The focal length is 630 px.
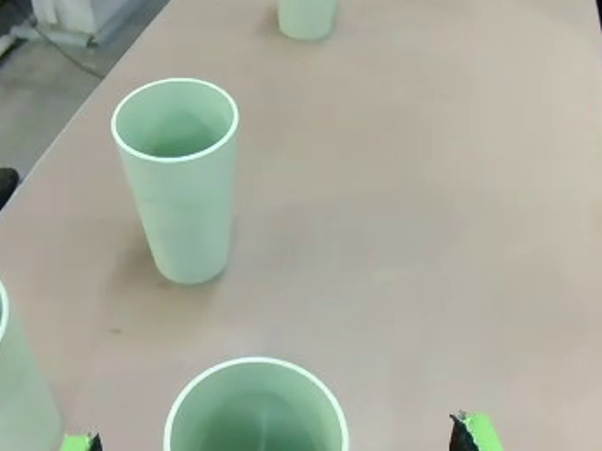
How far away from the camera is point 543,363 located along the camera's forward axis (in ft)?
1.652

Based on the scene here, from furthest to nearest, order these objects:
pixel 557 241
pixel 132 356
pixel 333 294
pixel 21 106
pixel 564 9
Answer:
pixel 21 106
pixel 564 9
pixel 557 241
pixel 333 294
pixel 132 356

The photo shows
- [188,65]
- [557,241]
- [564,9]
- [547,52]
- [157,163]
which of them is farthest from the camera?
[564,9]

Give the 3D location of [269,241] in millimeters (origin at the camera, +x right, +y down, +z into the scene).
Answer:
(-28, 15, 565)

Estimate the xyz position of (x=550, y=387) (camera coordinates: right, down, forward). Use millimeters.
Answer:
(212, 132, 489)

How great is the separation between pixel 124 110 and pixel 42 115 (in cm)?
177.7

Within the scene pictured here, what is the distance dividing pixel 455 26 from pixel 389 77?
17.0cm

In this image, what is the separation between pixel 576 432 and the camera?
1.519 feet

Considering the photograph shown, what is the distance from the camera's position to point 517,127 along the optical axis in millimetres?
694

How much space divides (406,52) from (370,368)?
0.440 m

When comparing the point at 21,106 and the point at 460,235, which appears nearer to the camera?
the point at 460,235

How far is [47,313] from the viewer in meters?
0.501

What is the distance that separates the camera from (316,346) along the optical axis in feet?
1.644

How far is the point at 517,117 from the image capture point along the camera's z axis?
708 mm

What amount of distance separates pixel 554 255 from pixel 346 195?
0.696ft

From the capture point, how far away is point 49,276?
525 mm

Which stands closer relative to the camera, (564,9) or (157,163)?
(157,163)

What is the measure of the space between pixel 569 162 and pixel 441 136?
15.2 centimetres

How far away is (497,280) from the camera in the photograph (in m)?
0.555

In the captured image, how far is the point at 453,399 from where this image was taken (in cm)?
47.8

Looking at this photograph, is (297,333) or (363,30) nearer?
(297,333)

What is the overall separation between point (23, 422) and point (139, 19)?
2.329 m

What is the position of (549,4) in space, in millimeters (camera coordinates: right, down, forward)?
(393, -344, 896)
